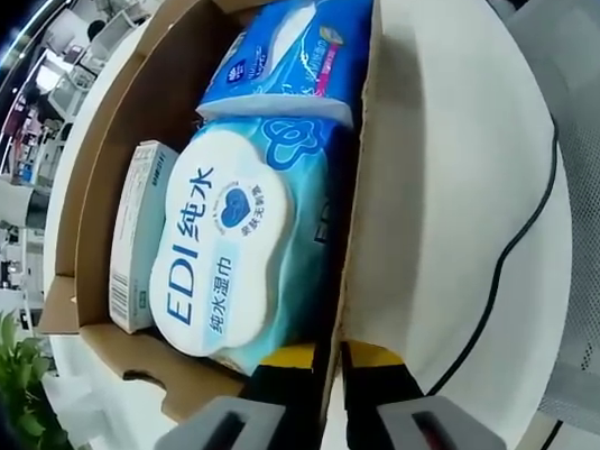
Along the camera's viewing axis, the blue soft tissue pack at <292, 49> is 11 centimetres out.
The slim white carton at <134, 235> lies at roughly 11 centimetres from the camera.
In the comparison between the point at <229, 357> and the point at <427, 281>, the closer to the camera is the point at <229, 357>.
From the blue soft tissue pack at <292, 49> to the slim white carton at <134, 235> it is 13 centimetres.
From the point at <453, 138> to the point at <427, 281> it is 10 centimetres.
Comparing how far the point at <453, 138> and the point at <247, 172> are from the camera, the farther is the point at <453, 138>.
